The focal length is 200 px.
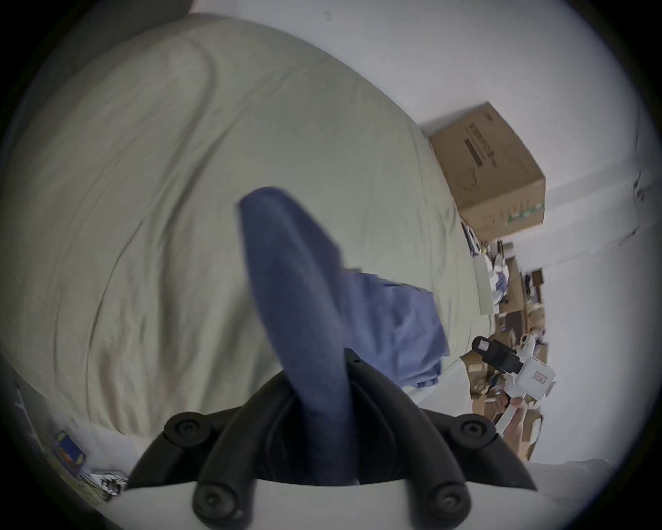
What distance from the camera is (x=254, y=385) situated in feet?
0.528

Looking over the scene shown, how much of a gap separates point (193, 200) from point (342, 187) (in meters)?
0.220

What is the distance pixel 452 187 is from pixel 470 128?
0.421m

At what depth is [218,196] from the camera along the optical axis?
0.180m

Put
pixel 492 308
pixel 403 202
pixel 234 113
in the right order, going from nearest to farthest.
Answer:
pixel 234 113 < pixel 403 202 < pixel 492 308

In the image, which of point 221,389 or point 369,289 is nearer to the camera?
point 221,389

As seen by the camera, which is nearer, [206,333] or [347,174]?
[206,333]

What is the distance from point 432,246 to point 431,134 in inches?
40.30

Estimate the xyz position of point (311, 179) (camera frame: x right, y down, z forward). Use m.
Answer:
(-0.029, -0.125, 0.264)

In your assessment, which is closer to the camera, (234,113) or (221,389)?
(221,389)

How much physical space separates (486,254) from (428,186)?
862 mm

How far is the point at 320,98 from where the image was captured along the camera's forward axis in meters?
0.345

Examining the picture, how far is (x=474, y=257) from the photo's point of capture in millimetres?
758

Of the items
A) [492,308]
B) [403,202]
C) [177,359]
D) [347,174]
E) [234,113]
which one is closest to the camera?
[177,359]

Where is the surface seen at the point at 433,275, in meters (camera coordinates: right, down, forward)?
(0.240, 0.023, 0.424)

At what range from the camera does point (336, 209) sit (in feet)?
0.917

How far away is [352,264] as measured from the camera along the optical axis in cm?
27.2

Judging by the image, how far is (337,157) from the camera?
1.033ft

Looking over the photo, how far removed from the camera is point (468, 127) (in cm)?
75.8

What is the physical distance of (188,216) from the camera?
157mm

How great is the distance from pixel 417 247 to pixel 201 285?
40.1 cm

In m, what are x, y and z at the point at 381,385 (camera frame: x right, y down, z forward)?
(0.020, 0.048, 0.067)

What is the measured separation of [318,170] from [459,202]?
2.810ft
